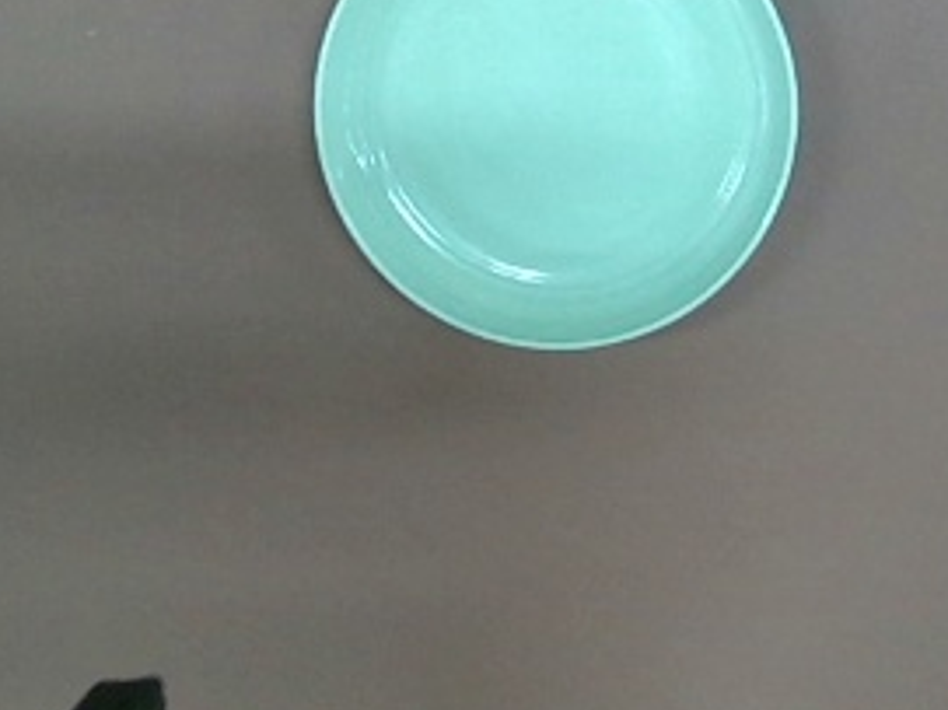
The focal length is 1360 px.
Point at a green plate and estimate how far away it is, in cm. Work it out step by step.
Pixel: (554, 75)
Edge pixels: (316, 110), (795, 110)
Span in pixels = 795 - 316 = 479 px
Actual span ≈ 19.7 cm
Distance from the camera = focal length × actual span / span in pixels = 1360 × 19.7 / 479 = 55.9 cm
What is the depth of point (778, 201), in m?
0.561
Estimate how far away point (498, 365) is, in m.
0.601
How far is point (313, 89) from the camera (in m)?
0.577
